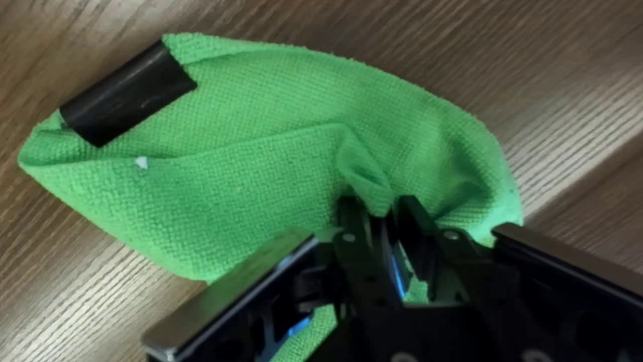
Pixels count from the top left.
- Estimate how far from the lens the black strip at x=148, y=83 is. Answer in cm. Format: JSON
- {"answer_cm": 14.9}
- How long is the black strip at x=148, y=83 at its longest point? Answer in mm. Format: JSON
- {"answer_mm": 50}
